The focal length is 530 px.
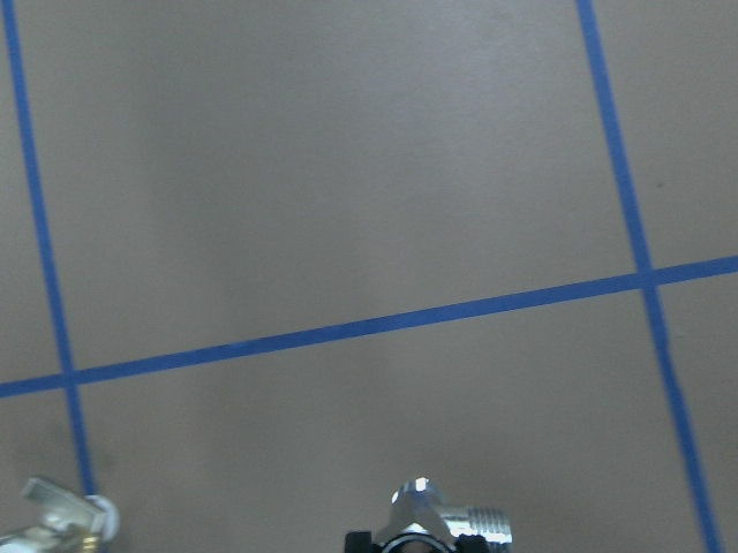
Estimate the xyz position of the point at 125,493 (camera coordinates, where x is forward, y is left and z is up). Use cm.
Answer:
(37.0, 17.0, -15.3)

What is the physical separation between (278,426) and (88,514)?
14.7cm

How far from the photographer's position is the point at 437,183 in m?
0.353

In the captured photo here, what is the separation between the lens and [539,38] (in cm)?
34.8

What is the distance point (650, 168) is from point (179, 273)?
0.320 metres

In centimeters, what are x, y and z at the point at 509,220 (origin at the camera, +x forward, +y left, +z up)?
(34.6, -9.1, 3.5)

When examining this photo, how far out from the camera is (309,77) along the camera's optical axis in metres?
0.369

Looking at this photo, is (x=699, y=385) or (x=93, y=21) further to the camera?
(x=93, y=21)

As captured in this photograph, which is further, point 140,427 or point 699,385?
point 140,427

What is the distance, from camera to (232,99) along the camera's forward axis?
0.375 metres

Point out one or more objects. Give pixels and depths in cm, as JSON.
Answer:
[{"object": "small silver threaded metal fitting", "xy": [447, 523], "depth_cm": 17.1}]

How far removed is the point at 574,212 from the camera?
340 millimetres

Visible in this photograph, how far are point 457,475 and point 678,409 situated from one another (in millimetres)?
142

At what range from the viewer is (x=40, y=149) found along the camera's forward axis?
1.291 feet

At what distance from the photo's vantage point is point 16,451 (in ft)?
1.258

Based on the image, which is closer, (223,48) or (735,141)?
(735,141)

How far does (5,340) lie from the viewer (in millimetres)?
389

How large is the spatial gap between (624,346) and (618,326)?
0.041 feet
